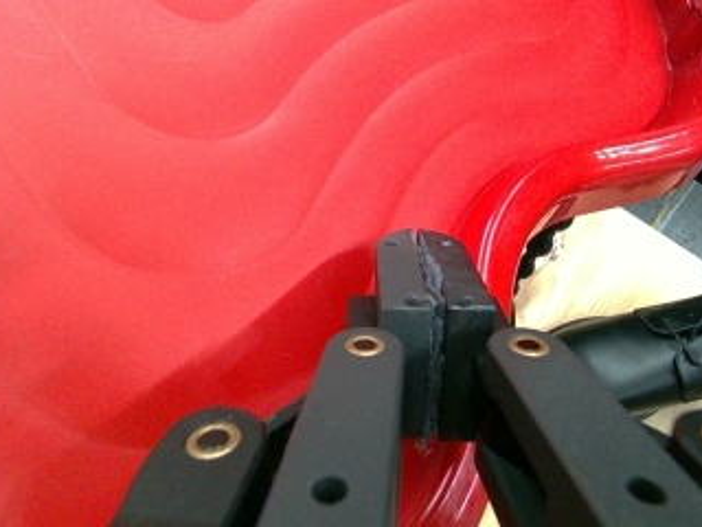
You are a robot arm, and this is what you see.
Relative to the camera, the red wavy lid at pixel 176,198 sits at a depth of 4.8 inches.
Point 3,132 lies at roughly 4.2 inches from the camera.
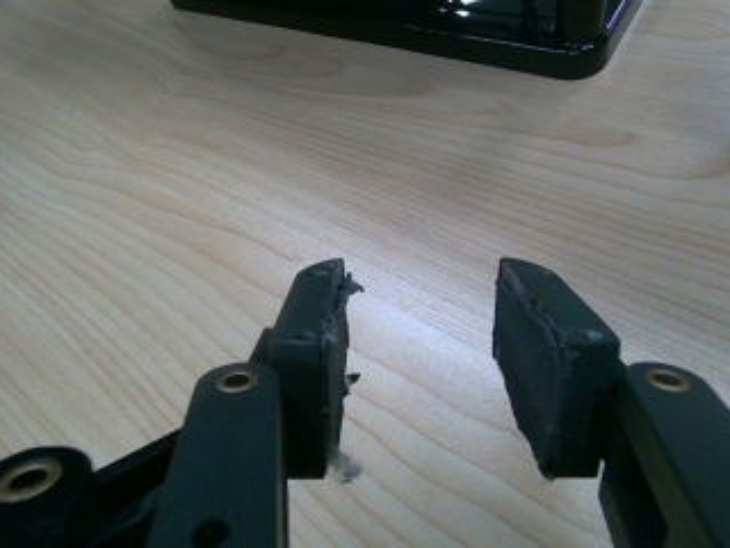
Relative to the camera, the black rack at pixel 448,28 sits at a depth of 8.3 inches.
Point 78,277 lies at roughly 8.9 inches from the camera.
